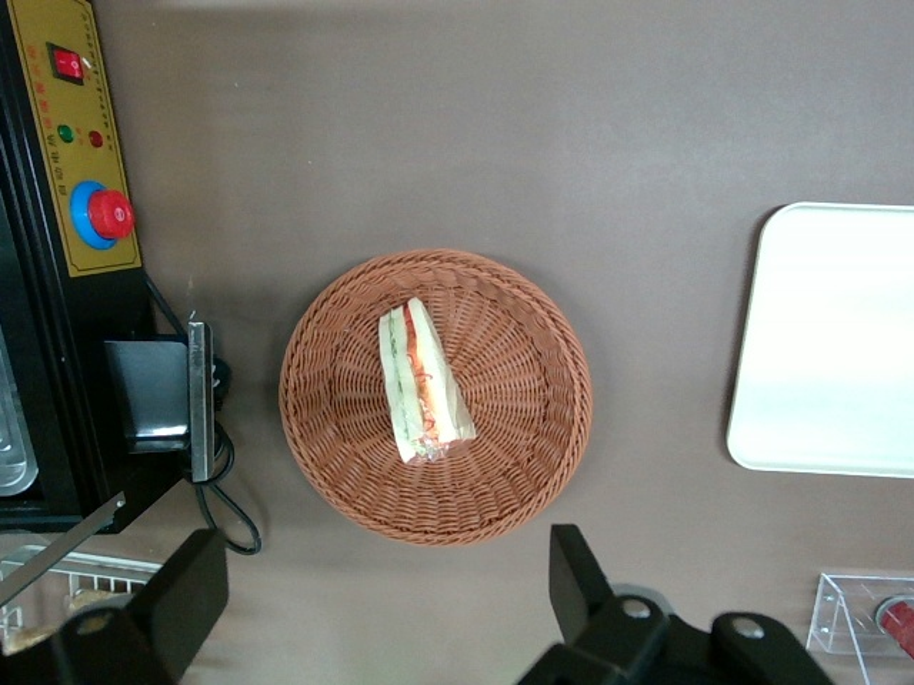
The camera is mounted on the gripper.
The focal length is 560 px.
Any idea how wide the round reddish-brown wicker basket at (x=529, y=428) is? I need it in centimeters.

It measures about 29.2 cm.

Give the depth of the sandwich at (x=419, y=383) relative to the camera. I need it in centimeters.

Close to 47.3 cm.

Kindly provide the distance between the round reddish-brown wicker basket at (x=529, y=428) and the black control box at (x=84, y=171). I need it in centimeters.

It comes to 46.2 cm.

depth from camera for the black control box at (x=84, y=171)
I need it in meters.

It's about 0.466 m away.

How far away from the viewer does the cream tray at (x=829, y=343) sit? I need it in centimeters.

It's 53.8 cm away.

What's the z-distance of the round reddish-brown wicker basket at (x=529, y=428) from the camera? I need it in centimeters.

Its depth is about 56.3 cm.

